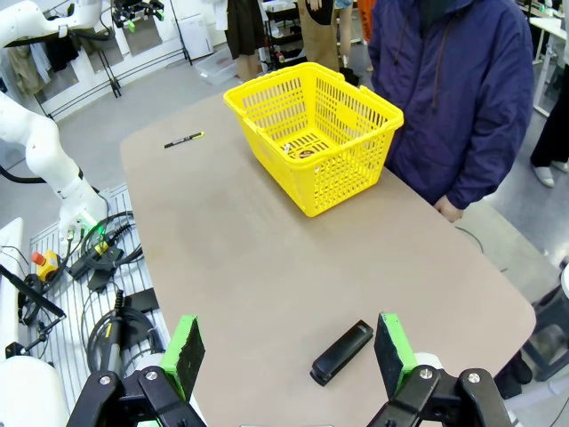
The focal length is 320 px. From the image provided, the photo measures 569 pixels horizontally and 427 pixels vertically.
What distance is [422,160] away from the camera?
72.3 centimetres

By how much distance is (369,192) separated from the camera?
27.84 inches

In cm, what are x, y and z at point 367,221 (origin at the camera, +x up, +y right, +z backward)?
(0.1, 17.4, -65.9)

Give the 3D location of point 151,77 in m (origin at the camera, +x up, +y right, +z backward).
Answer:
(1.849, -1.712, -3.639)

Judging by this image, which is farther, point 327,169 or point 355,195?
point 355,195

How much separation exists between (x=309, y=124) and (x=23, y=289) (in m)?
0.848

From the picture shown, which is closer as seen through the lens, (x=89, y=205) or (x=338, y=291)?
(x=338, y=291)

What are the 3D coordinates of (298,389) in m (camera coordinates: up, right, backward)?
(-0.267, 0.022, -0.467)

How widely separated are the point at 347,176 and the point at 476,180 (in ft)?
1.091

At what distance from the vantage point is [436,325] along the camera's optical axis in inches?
19.50

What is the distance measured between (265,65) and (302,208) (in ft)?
9.640

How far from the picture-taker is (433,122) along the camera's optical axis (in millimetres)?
646

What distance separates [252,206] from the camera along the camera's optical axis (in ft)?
2.395

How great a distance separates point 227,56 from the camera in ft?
11.341

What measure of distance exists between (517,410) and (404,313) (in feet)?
3.598

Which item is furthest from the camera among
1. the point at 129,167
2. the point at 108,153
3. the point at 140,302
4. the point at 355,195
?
the point at 108,153

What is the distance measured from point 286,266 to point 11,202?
3.522 m

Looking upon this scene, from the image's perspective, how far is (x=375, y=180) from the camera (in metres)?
0.689

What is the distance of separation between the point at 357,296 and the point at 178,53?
4390 millimetres

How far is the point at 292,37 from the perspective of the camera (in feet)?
9.369

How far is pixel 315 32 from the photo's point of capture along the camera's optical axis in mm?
1928

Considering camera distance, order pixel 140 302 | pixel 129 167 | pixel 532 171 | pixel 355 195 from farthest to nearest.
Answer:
1. pixel 532 171
2. pixel 129 167
3. pixel 140 302
4. pixel 355 195

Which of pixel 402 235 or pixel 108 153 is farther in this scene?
pixel 108 153
